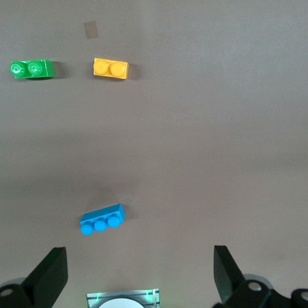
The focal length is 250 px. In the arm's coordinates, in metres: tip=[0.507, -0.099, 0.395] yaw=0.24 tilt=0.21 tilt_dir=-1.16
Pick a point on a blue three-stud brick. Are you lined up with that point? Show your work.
Blue three-stud brick: at (101, 218)
Where the gripper would land: (145, 131)
Offset right in the picture ≈ -0.104 m
Offset up in the picture ≈ -0.186 m
Picture right, in the arm's axes = (cos(yaw), sin(yaw)) = (cos(0.24), sin(0.24)) = (0.971, 0.238)
Picture up, in the arm's axes = (-sin(yaw), cos(yaw)) = (-0.238, 0.971)
Move = offset right × picture right + offset up × picture up = -0.104 × (0.971, 0.238) + (-0.186) × (-0.238, 0.971) = (-0.057, -0.205) m
New position = tip + move = (0.507, -0.099) + (-0.057, -0.205) = (0.450, -0.304) m
Length of the move = √((-0.057)² + (-0.205)²) = 0.213 m
Lined up (within 0.02 m)? 0.213 ≥ 0.02, so no
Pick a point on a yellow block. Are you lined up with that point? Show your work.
Yellow block: at (110, 68)
Where the gripper would land: (145, 131)
Offset right in the picture ≈ -0.061 m
Offset up in the picture ≈ 0.131 m
Picture right, in the arm's axes = (cos(yaw), sin(yaw)) = (cos(0.24), sin(0.24)) = (0.971, 0.238)
Picture up, in the arm's axes = (-sin(yaw), cos(yaw)) = (-0.238, 0.971)
Move = offset right × picture right + offset up × picture up = -0.061 × (0.971, 0.238) + 0.131 × (-0.238, 0.971) = (-0.090, 0.113) m
New position = tip + move = (0.507, -0.099) + (-0.090, 0.113) = (0.417, 0.014) m
Length of the move = √((-0.090)² + 0.113²) = 0.144 m
Lined up (within 0.02 m)? 0.144 ≥ 0.02, so no
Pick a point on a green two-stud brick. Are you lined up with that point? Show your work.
Green two-stud brick: at (31, 69)
Where the gripper would land: (145, 131)
Offset right in the picture ≈ -0.205 m
Offset up in the picture ≈ 0.134 m
Picture right, in the arm's axes = (cos(yaw), sin(yaw)) = (cos(0.24), sin(0.24)) = (0.971, 0.238)
Picture up, in the arm's axes = (-sin(yaw), cos(yaw)) = (-0.238, 0.971)
Move = offset right × picture right + offset up × picture up = -0.205 × (0.971, 0.238) + 0.134 × (-0.238, 0.971) = (-0.231, 0.081) m
New position = tip + move = (0.507, -0.099) + (-0.231, 0.081) = (0.276, -0.018) m
Length of the move = √((-0.231)² + 0.081²) = 0.245 m
Lined up (within 0.02 m)? 0.245 ≥ 0.02, so no
